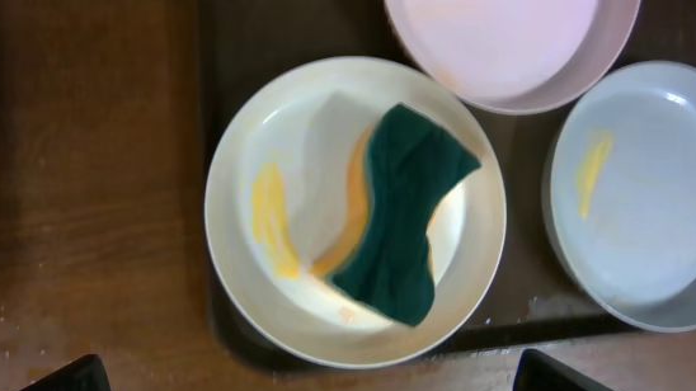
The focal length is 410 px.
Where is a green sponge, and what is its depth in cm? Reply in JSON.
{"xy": [419, 163], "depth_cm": 23.9}
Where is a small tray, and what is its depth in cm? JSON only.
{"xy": [267, 36], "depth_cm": 26.6}
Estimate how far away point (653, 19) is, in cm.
31.5
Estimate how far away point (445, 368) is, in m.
0.28
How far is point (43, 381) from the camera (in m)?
0.08
